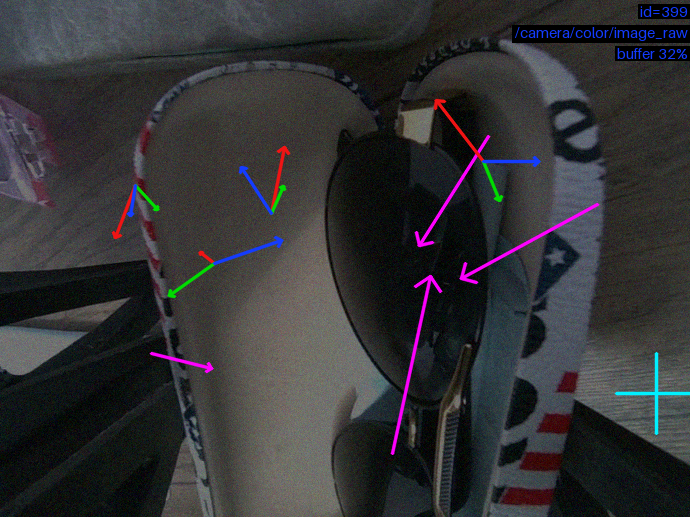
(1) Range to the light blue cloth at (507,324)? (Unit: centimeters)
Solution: Around 7.3 cm.
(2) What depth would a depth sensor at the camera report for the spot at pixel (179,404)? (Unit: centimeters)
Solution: 9.6 cm.
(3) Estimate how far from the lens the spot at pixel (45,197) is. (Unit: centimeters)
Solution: Estimated at 16.4 cm.
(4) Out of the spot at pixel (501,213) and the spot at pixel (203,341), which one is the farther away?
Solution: The spot at pixel (203,341).
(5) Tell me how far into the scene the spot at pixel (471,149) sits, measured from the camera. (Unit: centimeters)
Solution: It's 8.2 cm away.
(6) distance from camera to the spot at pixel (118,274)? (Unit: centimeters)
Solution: Depth: 13.2 cm.
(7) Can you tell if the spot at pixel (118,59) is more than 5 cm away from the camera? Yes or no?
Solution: yes
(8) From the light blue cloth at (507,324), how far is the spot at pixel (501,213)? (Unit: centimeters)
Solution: Just about 2.0 cm.
